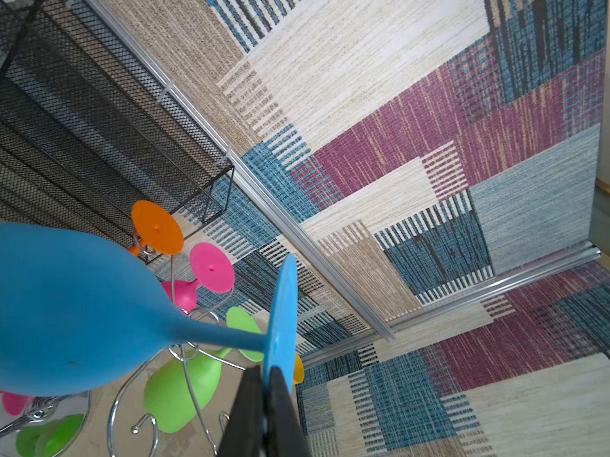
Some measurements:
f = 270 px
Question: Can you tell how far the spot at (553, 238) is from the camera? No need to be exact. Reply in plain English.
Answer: The spot at (553, 238) sits 32 inches from the camera.

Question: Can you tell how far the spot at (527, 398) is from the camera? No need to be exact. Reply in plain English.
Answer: The spot at (527, 398) sits 30 inches from the camera.

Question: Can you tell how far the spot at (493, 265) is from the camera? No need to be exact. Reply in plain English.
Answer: The spot at (493, 265) sits 34 inches from the camera.

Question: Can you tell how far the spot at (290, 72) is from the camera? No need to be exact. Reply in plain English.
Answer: The spot at (290, 72) sits 17 inches from the camera.

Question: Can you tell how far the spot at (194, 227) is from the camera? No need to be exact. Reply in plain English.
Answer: The spot at (194, 227) sits 24 inches from the camera.

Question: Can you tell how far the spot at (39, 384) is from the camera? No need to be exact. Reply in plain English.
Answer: The spot at (39, 384) sits 4 inches from the camera.

